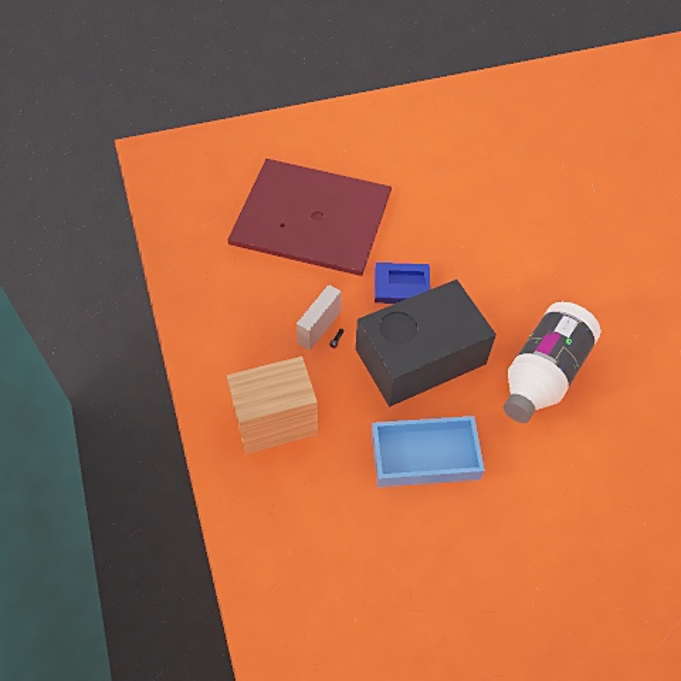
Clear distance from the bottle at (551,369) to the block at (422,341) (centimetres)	2.6 cm
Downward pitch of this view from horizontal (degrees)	58°
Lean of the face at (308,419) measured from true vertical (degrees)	0°
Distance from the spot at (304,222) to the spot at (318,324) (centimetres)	16.7 cm
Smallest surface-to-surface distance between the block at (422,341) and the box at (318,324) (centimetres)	4.0 cm
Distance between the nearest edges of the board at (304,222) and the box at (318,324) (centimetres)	5.2 cm
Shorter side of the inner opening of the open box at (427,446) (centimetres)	5.2 cm
